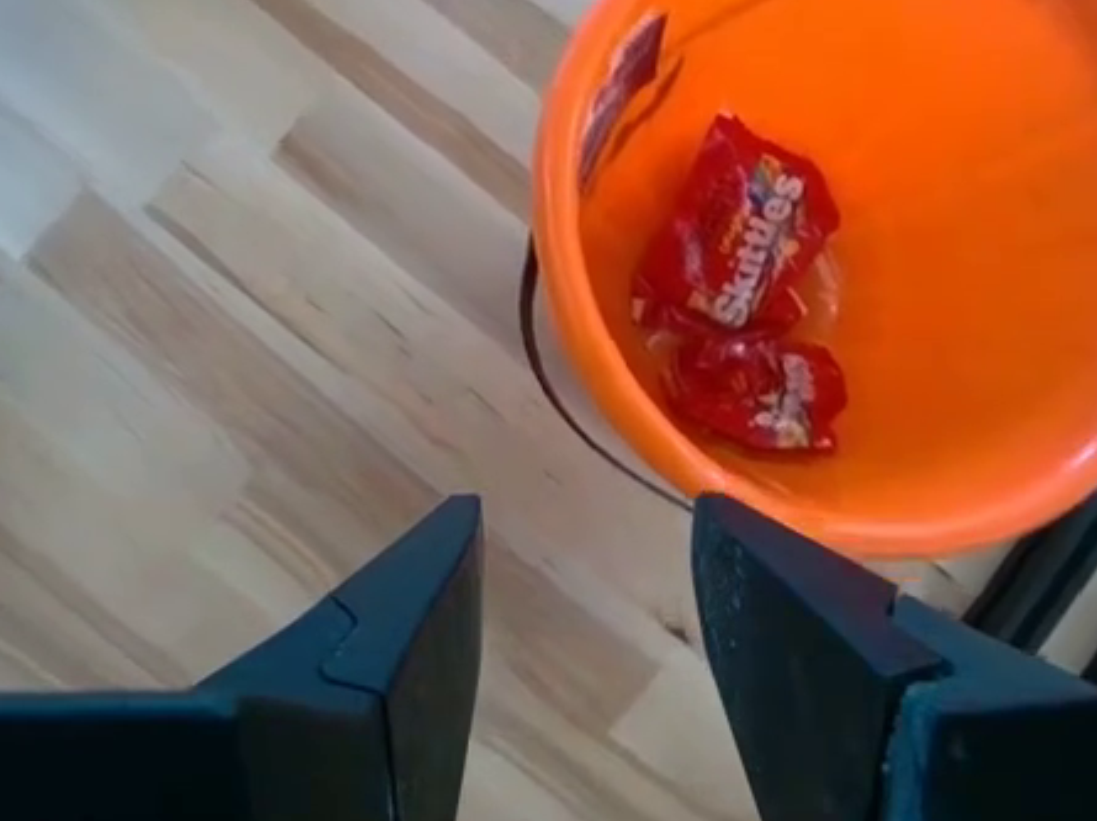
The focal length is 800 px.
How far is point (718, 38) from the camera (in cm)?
23.9
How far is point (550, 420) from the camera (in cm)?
31.4
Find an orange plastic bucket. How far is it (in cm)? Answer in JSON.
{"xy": [965, 70], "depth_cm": 22.8}
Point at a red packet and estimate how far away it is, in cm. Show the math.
Location: (740, 240)
Edge pixels: (703, 315), (788, 154)
Span in the image = √((788 - 703)² + (315 - 154)²) = 182 px
Real span ≈ 6.6 cm
Depth = focal length × real span / span in the image = 800 × 6.6 / 182 = 29.0 cm
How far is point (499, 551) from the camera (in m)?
0.310
